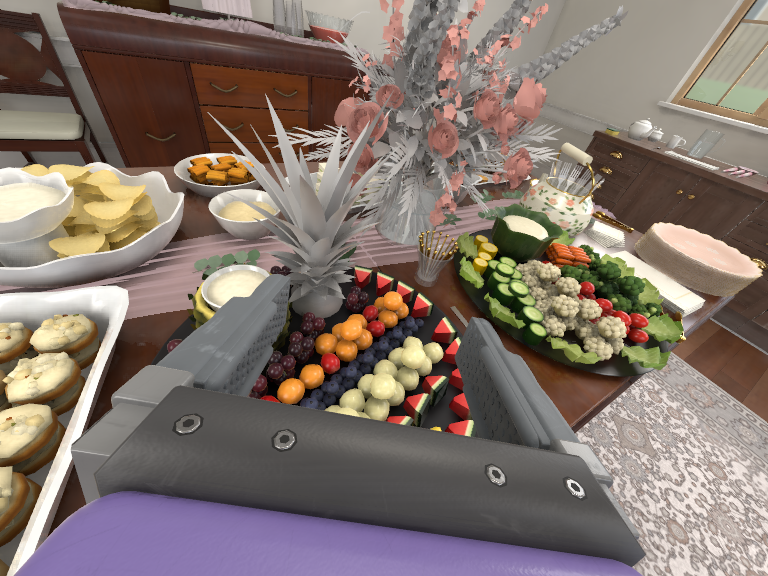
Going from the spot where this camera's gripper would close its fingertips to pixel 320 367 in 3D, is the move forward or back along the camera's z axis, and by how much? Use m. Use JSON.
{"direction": "forward", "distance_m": 0.237}

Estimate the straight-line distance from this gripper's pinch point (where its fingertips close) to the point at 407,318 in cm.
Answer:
34.8

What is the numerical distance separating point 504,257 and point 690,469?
1400 millimetres

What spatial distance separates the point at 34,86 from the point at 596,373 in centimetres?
280.9

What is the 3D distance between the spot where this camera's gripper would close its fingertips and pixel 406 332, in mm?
327

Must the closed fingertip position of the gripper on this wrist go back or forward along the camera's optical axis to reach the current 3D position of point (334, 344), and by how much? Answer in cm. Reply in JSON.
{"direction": "forward", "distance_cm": 27.0}

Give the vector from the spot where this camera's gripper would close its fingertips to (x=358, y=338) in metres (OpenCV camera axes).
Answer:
(-0.035, 0.060, 0.281)

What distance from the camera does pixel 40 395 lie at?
11.74 inches

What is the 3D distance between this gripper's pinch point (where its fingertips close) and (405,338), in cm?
32.1

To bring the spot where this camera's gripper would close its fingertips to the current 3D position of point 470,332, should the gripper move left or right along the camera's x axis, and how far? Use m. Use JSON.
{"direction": "right", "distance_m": 0.048}

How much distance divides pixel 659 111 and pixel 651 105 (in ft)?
0.287

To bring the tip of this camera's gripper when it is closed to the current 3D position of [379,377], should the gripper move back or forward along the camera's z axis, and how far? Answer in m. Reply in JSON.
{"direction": "forward", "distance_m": 0.208}

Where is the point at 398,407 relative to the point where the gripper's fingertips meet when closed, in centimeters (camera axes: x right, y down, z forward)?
(2.3, 14.7, 23.8)

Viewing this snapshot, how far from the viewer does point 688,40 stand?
2.190 metres

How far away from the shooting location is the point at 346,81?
6.215 feet

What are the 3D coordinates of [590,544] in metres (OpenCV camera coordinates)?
(0.037, 0.046, 0.051)

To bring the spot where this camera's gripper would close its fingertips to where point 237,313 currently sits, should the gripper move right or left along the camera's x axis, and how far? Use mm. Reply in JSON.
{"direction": "left", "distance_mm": 50}

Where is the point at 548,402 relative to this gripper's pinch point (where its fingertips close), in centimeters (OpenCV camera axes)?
(6.1, 2.3, -5.3)

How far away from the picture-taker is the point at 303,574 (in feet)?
0.124

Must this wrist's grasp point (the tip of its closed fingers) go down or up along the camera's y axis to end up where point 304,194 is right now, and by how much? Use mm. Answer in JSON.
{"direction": "up", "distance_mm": 104}
